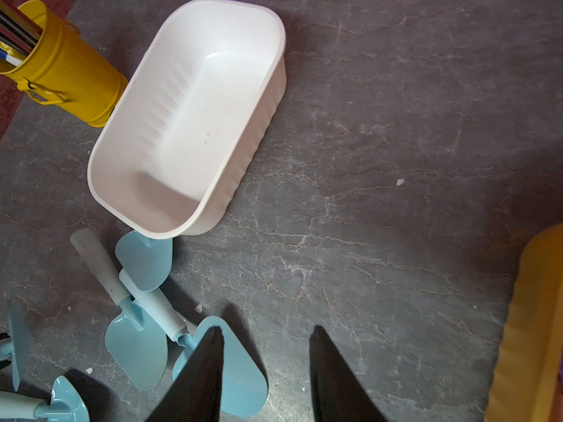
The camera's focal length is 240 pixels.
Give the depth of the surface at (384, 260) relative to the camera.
I'd estimate 9.0 inches.

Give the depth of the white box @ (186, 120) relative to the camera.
I'd estimate 12.3 inches.

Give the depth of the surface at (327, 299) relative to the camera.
I'd estimate 9.1 inches.

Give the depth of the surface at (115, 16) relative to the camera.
I'd estimate 15.6 inches.

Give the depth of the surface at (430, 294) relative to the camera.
I'd estimate 8.5 inches.

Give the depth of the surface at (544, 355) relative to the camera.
I'd estimate 5.7 inches.

